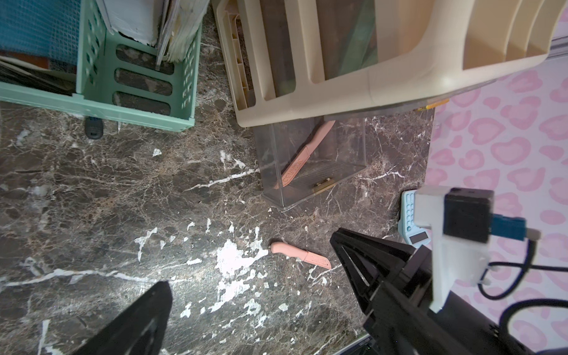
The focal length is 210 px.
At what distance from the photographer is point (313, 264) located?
0.436 meters

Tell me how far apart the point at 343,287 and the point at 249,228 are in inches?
11.96

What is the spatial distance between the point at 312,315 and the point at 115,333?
1.528ft

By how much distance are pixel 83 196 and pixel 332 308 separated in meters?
0.502

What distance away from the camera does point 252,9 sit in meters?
0.204

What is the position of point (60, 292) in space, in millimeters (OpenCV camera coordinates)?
(-244, 118, 214)

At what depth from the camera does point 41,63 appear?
144 millimetres

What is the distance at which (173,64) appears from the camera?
9.63 inches

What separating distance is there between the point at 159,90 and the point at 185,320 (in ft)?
0.976

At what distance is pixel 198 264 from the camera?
0.298 m

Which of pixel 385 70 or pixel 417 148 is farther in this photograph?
pixel 417 148

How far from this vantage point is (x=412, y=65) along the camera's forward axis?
10.7cm

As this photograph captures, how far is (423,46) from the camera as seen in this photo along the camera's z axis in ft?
0.333

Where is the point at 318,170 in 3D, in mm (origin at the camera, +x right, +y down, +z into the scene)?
(65, -13, 410)

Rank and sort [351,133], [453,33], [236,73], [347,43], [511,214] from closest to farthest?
1. [453,33]
2. [347,43]
3. [236,73]
4. [351,133]
5. [511,214]

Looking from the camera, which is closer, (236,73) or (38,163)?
(38,163)

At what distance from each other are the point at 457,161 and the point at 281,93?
73.5 cm

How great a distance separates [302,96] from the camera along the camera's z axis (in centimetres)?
17.5

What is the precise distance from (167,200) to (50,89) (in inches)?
5.85

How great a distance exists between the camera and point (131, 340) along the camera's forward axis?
0.067m

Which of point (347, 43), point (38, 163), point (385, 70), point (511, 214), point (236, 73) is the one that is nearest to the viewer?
point (385, 70)

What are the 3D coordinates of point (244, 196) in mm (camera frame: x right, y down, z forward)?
(-63, 29, 328)

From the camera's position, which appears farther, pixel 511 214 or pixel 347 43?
pixel 511 214
